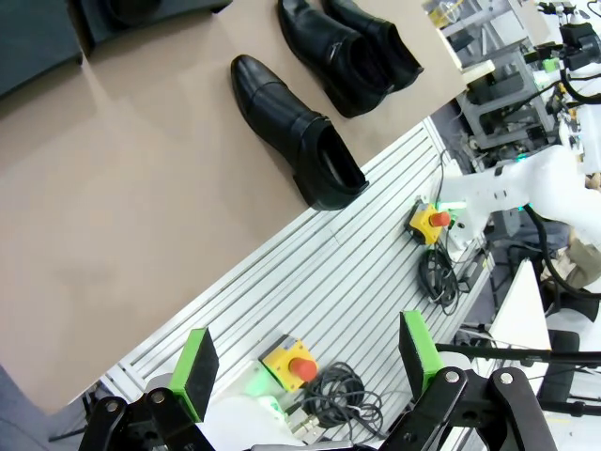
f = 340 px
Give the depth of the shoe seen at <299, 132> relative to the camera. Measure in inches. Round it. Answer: 17 inches
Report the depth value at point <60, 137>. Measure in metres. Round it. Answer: 0.34 metres
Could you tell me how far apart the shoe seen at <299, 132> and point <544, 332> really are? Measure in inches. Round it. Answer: 54 inches
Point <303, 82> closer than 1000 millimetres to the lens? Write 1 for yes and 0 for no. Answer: 1
